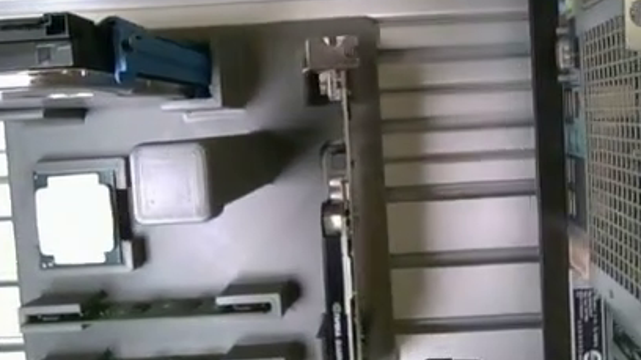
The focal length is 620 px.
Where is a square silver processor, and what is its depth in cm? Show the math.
Position in the image: (79, 214)
Endpoints: (78, 161), (86, 268)
Apparent size = sqrt((86 - 78)^2 + (268 - 161)^2) = 107 px
Actual size ≈ 6.0 cm
Depth = focal length * actual size / apparent size = 620 * 6.0 / 107 = 34.8 cm
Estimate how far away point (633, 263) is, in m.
0.240
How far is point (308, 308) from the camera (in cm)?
35.8
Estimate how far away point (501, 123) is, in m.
0.359
